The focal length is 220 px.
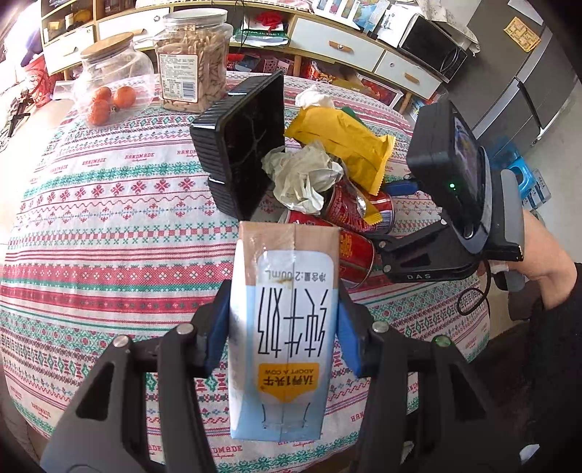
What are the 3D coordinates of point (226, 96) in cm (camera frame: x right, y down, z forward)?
(-4.0, -9.7, 14.1)

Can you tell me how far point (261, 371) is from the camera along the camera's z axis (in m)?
0.085

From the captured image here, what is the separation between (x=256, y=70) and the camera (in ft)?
2.855

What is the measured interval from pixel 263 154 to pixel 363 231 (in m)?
0.123

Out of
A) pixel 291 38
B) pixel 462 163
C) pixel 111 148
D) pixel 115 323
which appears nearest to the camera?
pixel 462 163

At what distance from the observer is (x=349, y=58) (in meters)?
0.845

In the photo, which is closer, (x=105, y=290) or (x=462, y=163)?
(x=462, y=163)

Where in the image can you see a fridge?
(527, 73)

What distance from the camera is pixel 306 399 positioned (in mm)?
83

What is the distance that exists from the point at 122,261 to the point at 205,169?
0.393ft

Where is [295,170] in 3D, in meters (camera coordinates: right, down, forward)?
(0.012, -0.052, 0.193)

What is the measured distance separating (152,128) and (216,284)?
8.98 inches

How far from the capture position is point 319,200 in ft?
0.589

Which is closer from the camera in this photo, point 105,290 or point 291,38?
point 105,290

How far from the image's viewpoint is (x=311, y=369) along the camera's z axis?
0.088 meters

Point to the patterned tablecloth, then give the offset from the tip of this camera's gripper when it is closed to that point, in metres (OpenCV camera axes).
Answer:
(108,254), offset (-0.166, -0.010, 0.037)

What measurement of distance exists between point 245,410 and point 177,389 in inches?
2.12

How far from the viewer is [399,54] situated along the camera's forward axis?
2.579 feet

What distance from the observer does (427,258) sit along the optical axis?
0.480 ft
